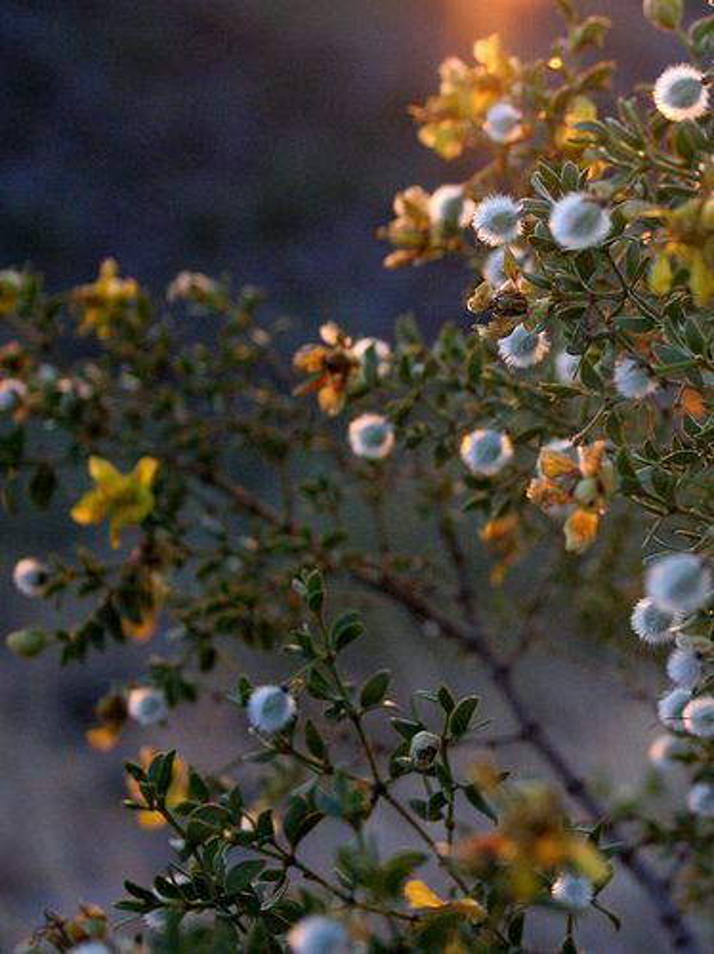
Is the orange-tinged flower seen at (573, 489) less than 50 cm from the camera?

Yes.

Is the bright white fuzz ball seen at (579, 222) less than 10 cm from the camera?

No.

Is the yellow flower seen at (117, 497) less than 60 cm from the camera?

Yes.

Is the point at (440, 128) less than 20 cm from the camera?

No.

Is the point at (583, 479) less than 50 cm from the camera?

Yes.

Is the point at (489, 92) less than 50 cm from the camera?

Yes.

